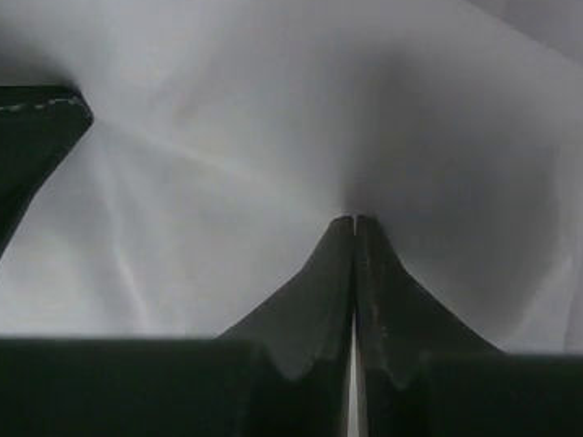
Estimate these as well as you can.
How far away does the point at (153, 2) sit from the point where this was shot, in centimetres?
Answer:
16.4 cm
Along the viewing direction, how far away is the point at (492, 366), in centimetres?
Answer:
3.2 cm
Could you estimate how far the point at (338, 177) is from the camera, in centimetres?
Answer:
17.0 cm
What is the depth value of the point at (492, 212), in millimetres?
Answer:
161 mm
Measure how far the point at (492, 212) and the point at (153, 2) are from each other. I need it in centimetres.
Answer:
10.3 cm
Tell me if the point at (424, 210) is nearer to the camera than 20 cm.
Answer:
yes
